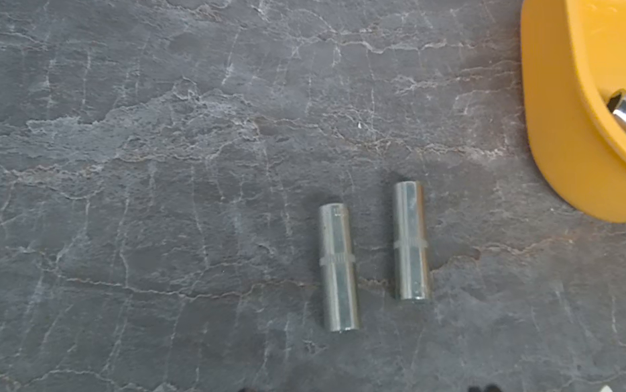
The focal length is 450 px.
What is the distance between the camera and point <617, 232>? Round it.
8 inches
How far off is point <459, 59> from point <75, 187>? Round it.
8 inches
distance camera point <114, 50>
Round it.
9 inches
In this photo, does point <75, 187> lie less than 10 inches from the point the shot was taken from?
yes
Which of these is closer to the viewer: point <459, 59> or point <191, 321>?
point <191, 321>
